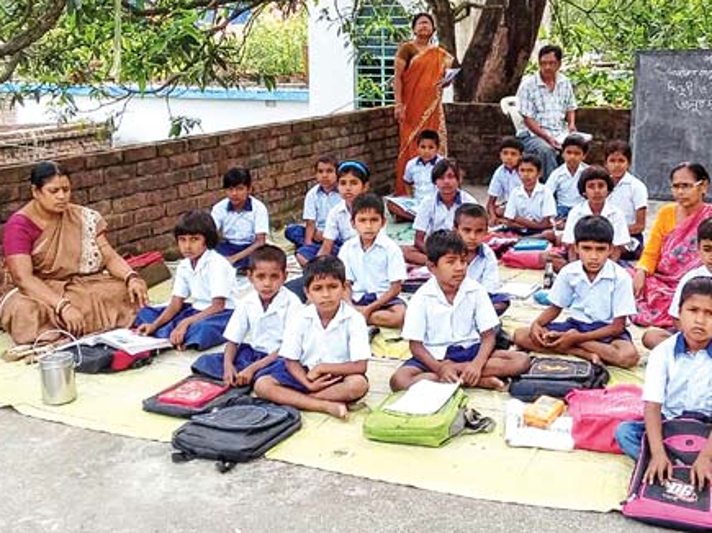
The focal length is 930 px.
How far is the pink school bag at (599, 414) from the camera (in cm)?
363.3
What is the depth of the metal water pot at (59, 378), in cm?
405.1
